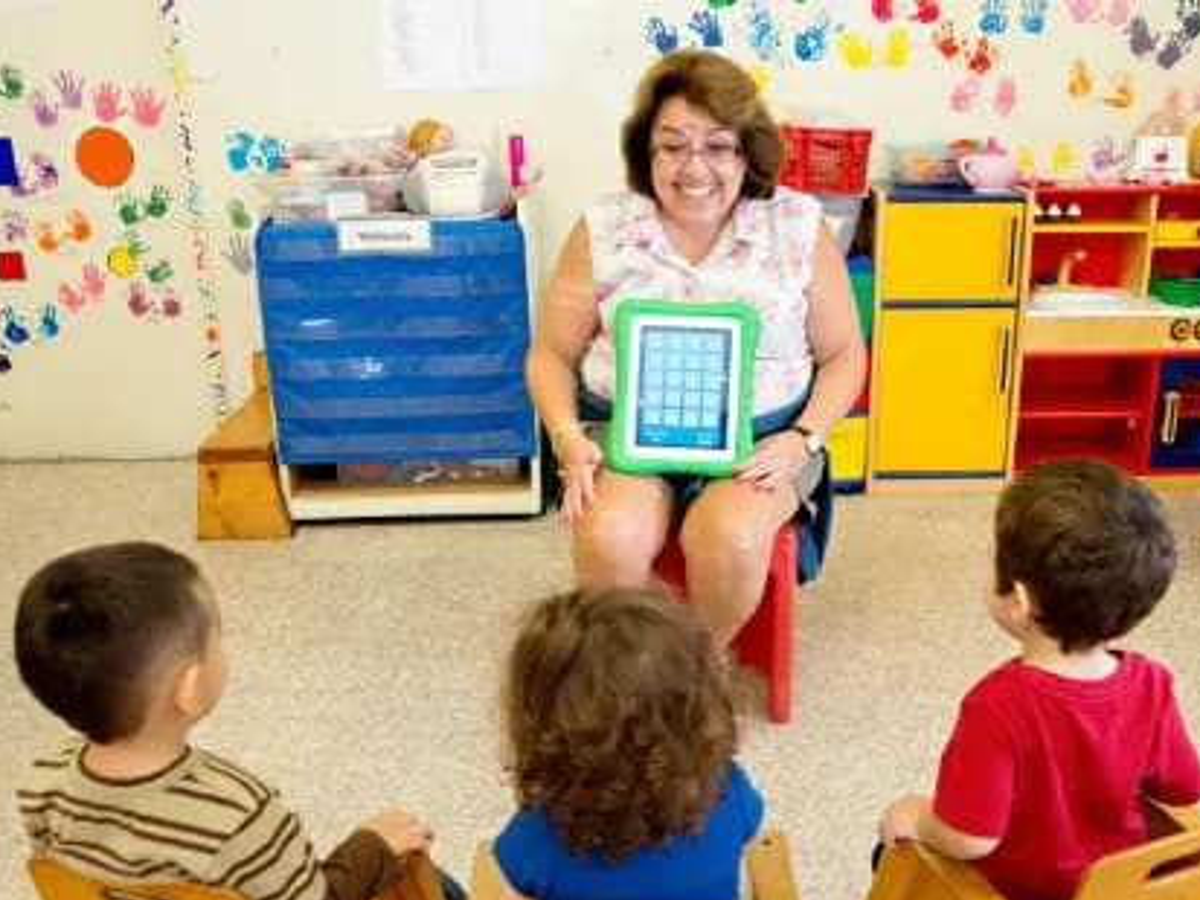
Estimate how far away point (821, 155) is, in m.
3.129
